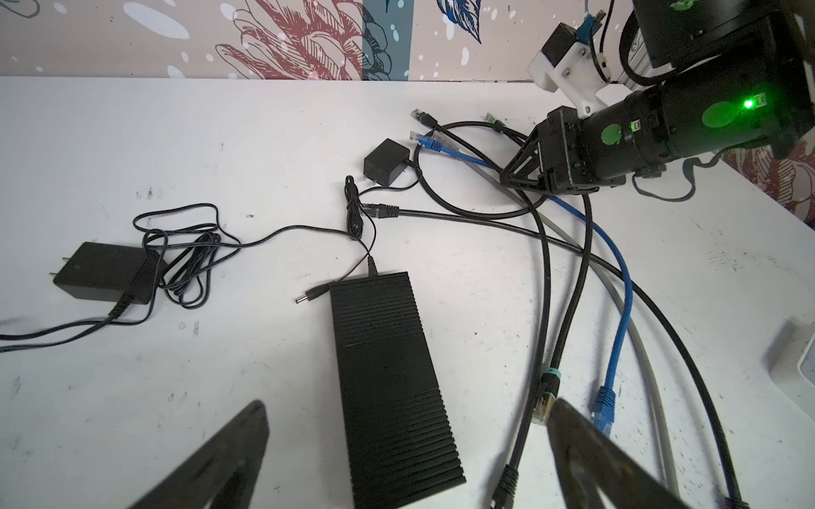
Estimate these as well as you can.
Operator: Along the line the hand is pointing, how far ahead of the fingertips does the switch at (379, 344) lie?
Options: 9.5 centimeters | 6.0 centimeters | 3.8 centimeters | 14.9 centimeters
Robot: 9.5 centimeters
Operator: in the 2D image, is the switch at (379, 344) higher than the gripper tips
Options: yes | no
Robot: yes
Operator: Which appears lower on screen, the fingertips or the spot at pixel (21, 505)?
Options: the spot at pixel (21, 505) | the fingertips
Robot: the spot at pixel (21, 505)
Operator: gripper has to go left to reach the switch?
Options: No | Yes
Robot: Yes
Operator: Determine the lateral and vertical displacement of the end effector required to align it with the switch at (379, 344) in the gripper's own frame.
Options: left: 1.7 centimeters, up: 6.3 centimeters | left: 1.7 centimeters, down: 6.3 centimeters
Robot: left: 1.7 centimeters, down: 6.3 centimeters
